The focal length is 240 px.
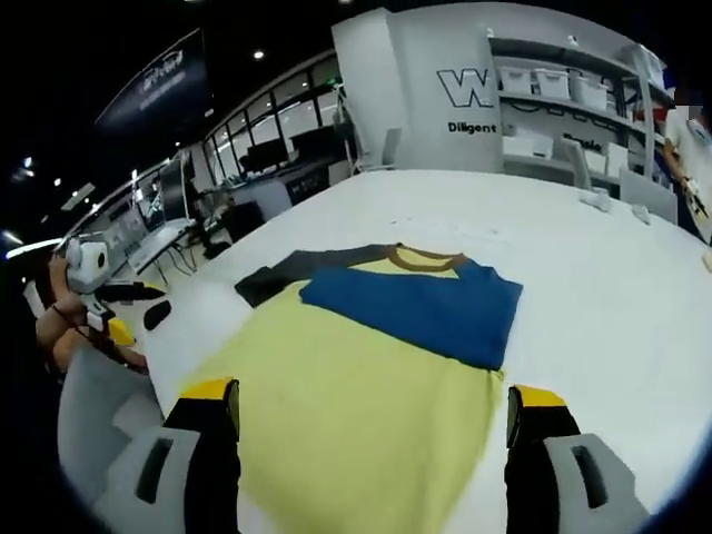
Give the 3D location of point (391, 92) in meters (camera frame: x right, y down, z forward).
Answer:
(0.230, -1.935, 1.871)

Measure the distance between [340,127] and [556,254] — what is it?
2.595 m

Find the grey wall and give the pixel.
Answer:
(445, 78)

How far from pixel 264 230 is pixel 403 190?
47.6 cm

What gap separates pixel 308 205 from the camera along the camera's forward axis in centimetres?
81.9

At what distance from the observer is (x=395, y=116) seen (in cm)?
201.7

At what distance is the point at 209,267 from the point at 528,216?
2.827 ft

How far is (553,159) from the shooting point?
1315 mm

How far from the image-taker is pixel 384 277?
0.360 metres

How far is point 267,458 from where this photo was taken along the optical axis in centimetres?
16.3

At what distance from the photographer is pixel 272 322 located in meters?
0.327

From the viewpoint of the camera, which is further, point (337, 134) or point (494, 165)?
point (337, 134)

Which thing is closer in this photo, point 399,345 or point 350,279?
point 399,345

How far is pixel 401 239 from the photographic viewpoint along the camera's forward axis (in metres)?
0.459

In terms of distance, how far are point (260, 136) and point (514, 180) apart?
15.820 ft

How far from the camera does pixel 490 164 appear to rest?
6.766 ft

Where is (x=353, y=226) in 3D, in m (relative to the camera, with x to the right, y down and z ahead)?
(-0.038, -0.128, 0.559)

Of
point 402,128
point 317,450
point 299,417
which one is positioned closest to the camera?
point 317,450
